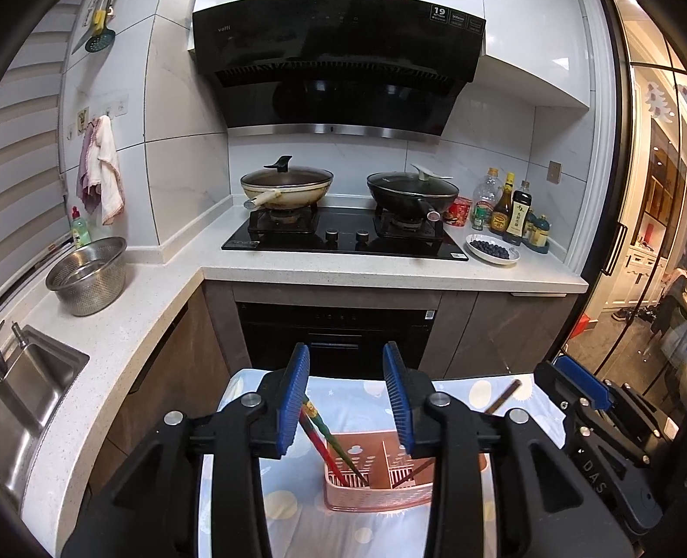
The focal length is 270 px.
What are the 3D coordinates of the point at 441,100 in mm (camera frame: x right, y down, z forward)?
(362, -662, 780)

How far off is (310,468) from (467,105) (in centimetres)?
134.3

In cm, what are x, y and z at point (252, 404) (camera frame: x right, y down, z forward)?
(-2.9, 4.0, 7.5)

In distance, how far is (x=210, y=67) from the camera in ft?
1.88

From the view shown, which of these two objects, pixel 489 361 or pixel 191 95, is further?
pixel 489 361

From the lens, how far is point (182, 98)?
1.910 ft

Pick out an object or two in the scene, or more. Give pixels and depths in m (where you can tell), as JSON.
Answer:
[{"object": "red chopstick", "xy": [318, 444]}, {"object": "green chopstick", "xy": [340, 449], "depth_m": 0.225}]

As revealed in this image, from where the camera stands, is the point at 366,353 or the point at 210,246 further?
the point at 366,353

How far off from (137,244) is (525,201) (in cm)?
136.5

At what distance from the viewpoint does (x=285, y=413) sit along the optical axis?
0.08m

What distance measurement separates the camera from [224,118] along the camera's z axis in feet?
2.85

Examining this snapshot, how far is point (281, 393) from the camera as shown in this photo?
8.6cm

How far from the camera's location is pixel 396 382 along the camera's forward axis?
0.10m

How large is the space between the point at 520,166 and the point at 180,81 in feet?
4.85

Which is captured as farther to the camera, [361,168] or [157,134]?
[361,168]

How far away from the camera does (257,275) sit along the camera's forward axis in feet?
2.20

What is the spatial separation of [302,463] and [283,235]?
0.68 m

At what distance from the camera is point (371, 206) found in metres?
1.14
